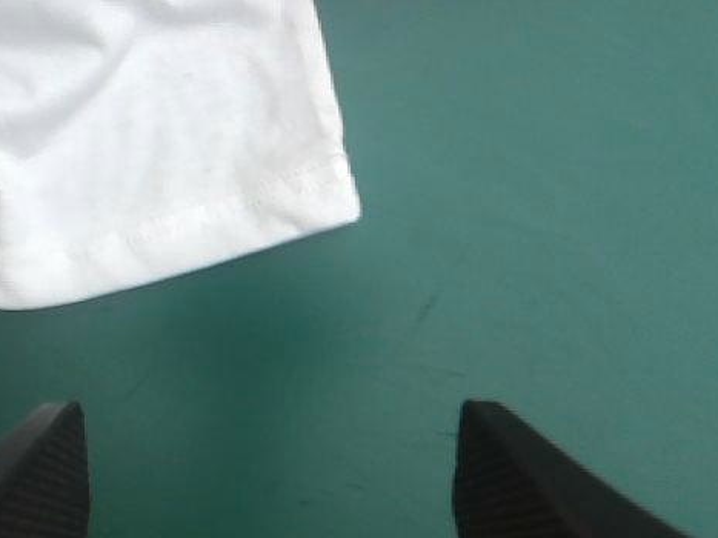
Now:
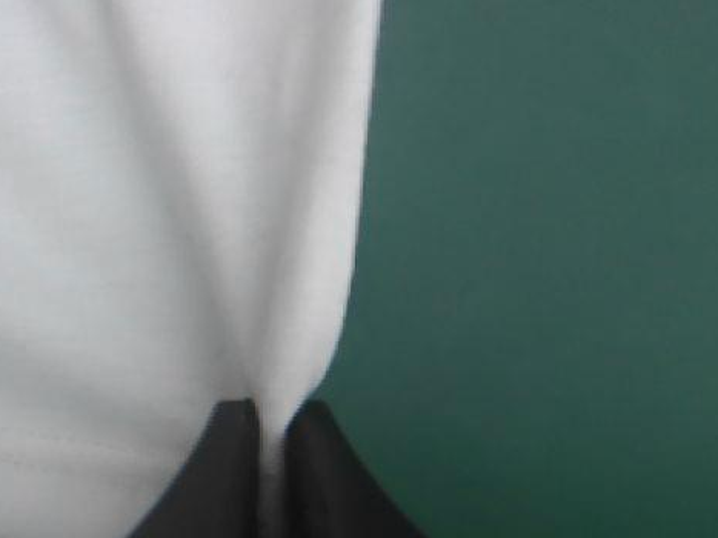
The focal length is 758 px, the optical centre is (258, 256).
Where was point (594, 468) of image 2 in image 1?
out of view
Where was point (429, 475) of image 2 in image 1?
out of view
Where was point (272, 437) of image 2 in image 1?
moved
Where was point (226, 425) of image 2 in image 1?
on the gripper
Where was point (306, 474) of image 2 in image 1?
on the gripper
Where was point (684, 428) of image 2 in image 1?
out of view
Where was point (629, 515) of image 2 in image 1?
out of view
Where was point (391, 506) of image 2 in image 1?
on the gripper
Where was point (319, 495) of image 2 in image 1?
on the gripper
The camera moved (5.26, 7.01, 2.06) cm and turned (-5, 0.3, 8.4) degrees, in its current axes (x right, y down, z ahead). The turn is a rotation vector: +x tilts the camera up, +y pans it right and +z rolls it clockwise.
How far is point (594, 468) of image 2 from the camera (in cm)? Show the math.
In image 1: out of view, so can't triangulate
Depth by eye ≈ 27.4 cm
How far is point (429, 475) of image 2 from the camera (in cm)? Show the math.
In image 1: out of view, so can't triangulate
Depth by eye ≈ 27.2 cm
